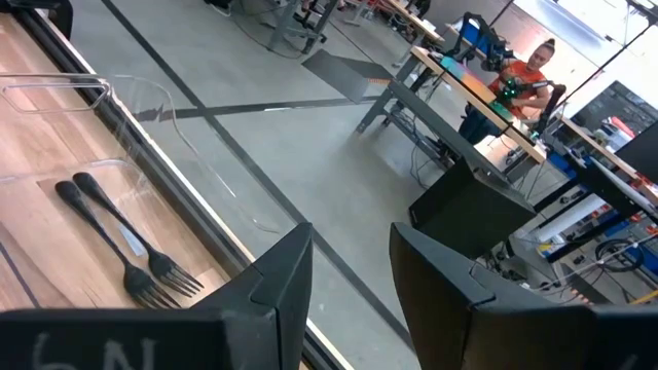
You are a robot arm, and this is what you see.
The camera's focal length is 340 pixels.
Query: Does the black handle near 85,181 lie left or right of the jaws? Use a full sentence.
Result: For alignment with the black handle near 85,181, the direction of travel is left.
Query: How should the TCP move, along its own three axes, to reach the black fork near 168,271? [mm] Use a full sentence.
Result: The displacement from the fingertips to the black fork near 168,271 in the end-effector frame is 164 mm to the left, 139 mm down and 173 mm forward.
Query: How far is it, along the gripper's heading, from the fingertips to the black handle near 85,181? [mm] Use a full sentence.
Result: Along the gripper's pointing direction, the black handle near 85,181 lies ahead of the fingertips by 221 mm.
